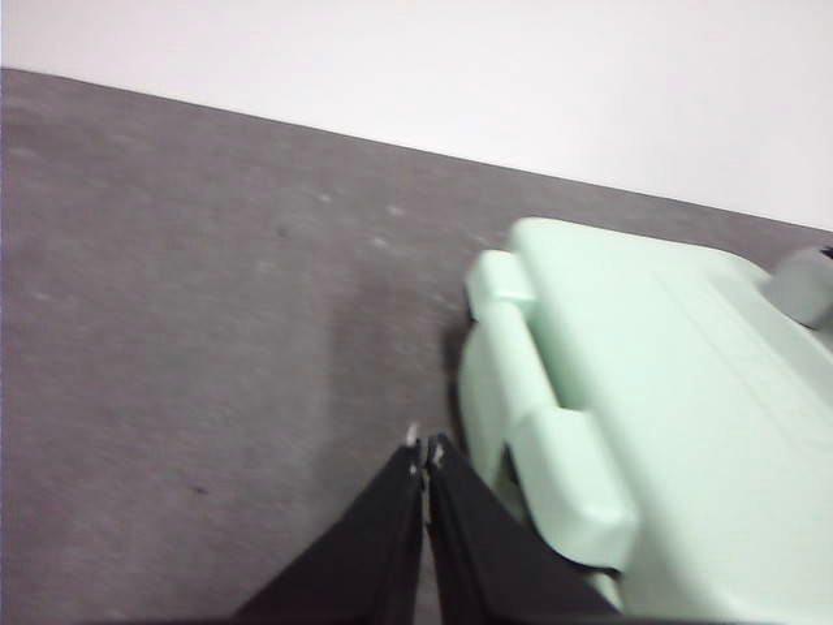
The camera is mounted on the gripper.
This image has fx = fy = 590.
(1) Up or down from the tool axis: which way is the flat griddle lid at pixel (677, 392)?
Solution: down
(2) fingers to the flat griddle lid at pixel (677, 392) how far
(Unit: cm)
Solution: 13.6
